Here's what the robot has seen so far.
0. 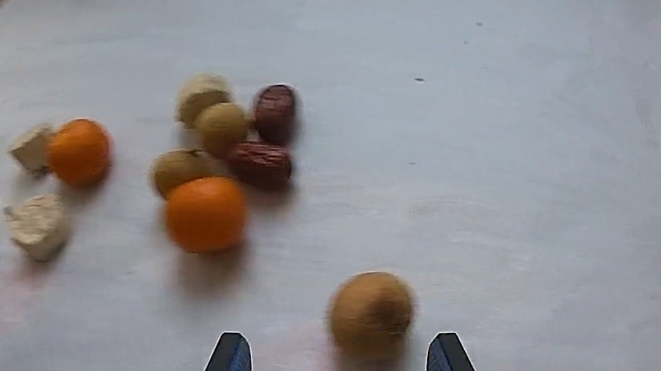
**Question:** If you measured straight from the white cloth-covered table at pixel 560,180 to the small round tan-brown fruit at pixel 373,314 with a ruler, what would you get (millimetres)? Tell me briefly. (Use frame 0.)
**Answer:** ~99 mm

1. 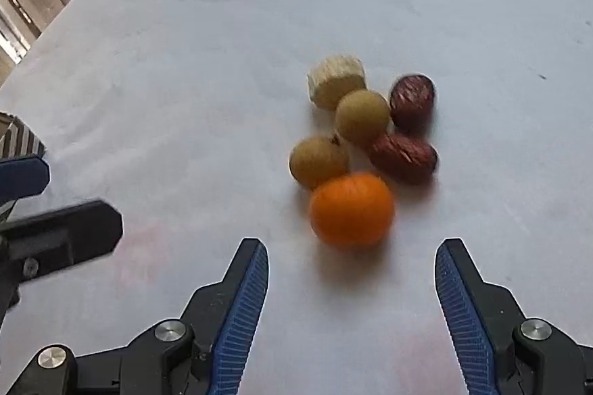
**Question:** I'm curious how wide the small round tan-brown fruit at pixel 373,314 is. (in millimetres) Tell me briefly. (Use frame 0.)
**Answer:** About 25 mm.

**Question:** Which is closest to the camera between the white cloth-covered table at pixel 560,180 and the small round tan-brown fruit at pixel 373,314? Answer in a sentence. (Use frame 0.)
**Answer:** That's the small round tan-brown fruit.

